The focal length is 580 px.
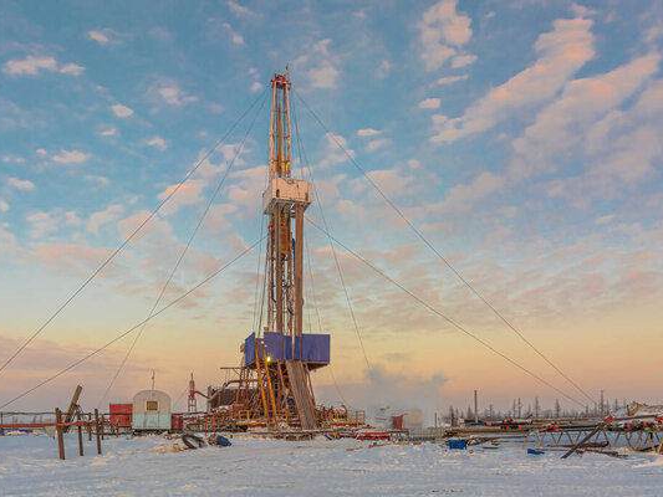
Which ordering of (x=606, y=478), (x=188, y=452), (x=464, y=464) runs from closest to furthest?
1. (x=606, y=478)
2. (x=464, y=464)
3. (x=188, y=452)

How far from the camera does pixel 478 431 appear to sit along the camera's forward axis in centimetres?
2922

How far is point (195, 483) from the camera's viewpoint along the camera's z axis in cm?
1442

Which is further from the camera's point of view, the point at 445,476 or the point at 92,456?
the point at 92,456

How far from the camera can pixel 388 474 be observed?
16.5m

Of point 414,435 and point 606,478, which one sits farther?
point 414,435

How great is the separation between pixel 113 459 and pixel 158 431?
18696 mm

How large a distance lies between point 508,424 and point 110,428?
100 feet

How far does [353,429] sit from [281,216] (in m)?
15.8

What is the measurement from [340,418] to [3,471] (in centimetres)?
2591

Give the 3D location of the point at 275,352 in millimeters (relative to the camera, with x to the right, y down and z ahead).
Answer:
(-3662, 6782, 37995)

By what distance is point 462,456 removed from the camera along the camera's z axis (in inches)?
862

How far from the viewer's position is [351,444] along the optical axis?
2749 centimetres

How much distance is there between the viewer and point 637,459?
21.3 meters

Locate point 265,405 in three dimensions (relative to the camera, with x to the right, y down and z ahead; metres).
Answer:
(-4.07, 9.71, 35.89)

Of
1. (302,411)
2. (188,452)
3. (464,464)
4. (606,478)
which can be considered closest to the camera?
(606,478)

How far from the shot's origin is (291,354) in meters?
38.6

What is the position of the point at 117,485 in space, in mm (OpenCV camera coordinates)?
(-5269, 5834, 14247)

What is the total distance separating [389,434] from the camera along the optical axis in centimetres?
3206

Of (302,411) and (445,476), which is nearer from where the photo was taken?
(445,476)

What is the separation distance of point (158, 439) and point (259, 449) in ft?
34.7

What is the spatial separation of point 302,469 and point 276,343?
20.7 m

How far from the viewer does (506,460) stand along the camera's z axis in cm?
2080
